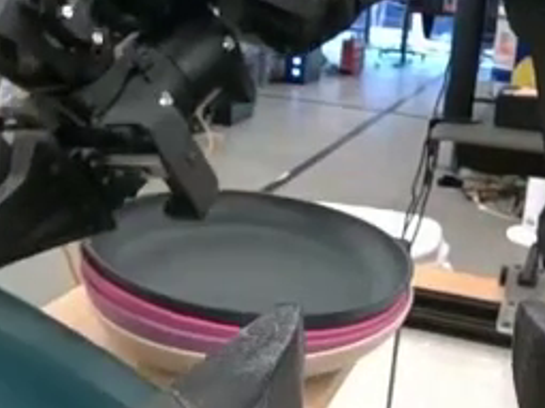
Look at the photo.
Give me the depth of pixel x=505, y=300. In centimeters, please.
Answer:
75.7 centimeters
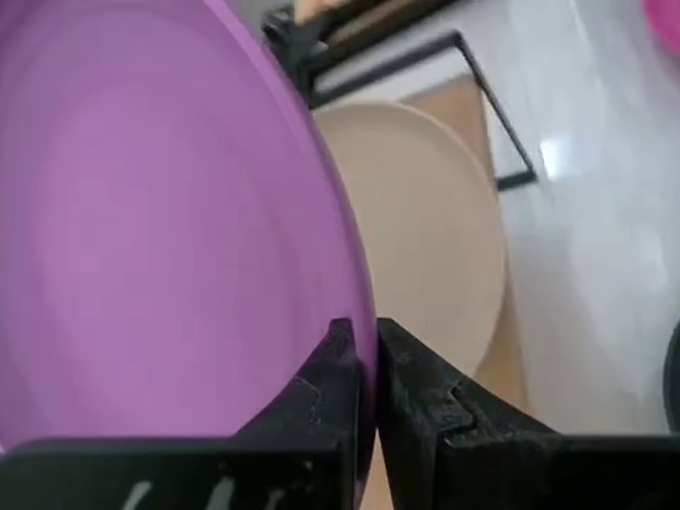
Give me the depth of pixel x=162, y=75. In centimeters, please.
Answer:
12.5 centimeters
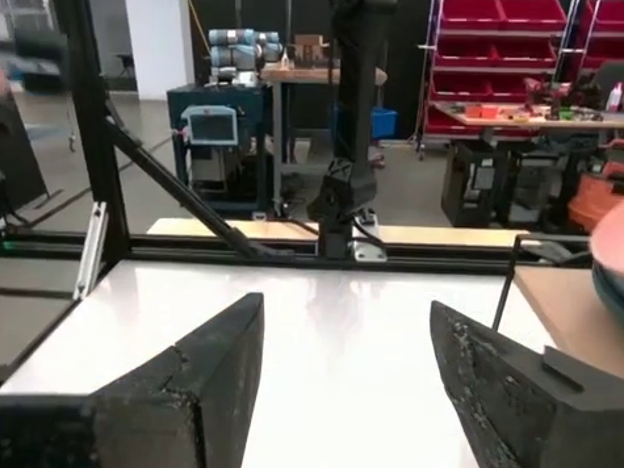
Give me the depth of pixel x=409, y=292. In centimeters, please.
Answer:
62.9 centimeters
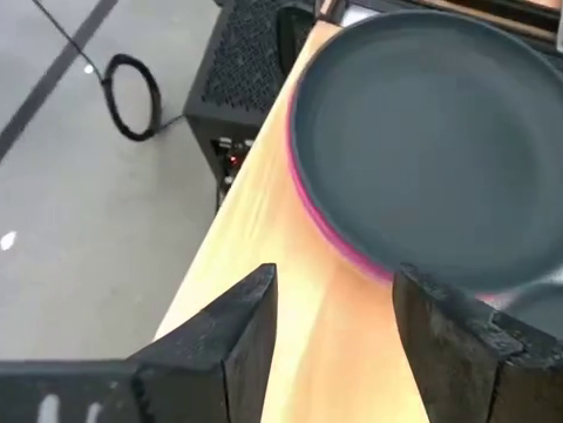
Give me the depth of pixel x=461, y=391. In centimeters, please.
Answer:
7.0 centimeters
